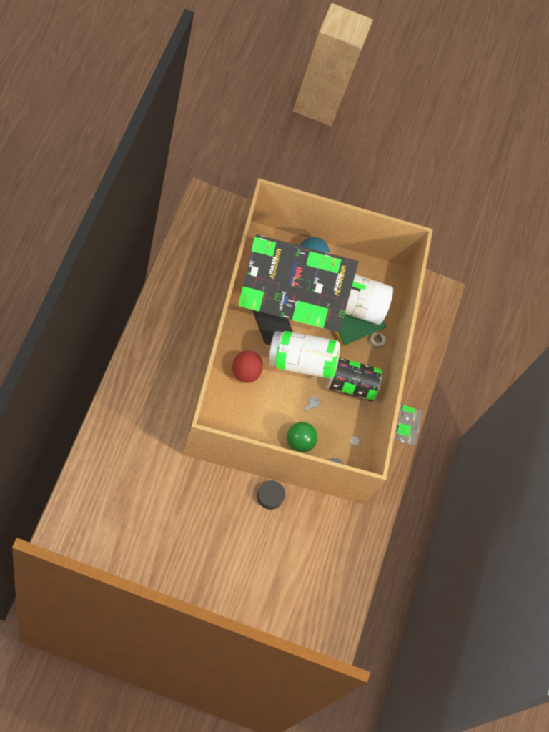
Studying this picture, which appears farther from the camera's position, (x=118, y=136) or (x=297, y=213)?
(x=118, y=136)

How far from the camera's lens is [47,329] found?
1991mm

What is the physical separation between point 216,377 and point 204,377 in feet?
0.55

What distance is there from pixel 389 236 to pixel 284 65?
150.2 centimetres

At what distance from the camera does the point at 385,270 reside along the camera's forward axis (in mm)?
2724

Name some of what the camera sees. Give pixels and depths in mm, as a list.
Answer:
- can [356, 379]: 2520 mm
- cap [271, 495]: 2436 mm

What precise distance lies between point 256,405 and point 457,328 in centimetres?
130.0

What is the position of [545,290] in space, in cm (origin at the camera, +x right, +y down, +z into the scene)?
(87.2, -24.2, 377.9)

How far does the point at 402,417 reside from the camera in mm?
2585

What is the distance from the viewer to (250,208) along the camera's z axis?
252.7cm

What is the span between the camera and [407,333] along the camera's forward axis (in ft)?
8.20

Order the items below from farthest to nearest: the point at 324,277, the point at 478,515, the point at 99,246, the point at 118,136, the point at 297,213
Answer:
the point at 118,136 → the point at 478,515 → the point at 297,213 → the point at 324,277 → the point at 99,246

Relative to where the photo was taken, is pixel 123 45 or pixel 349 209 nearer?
pixel 349 209

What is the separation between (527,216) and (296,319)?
164.1 cm

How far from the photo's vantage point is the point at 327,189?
3.78m

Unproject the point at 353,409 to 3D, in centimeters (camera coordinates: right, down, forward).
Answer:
(17.3, 9.6, 256.9)

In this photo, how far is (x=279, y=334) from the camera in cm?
247.8

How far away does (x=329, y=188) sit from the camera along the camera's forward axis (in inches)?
148.87
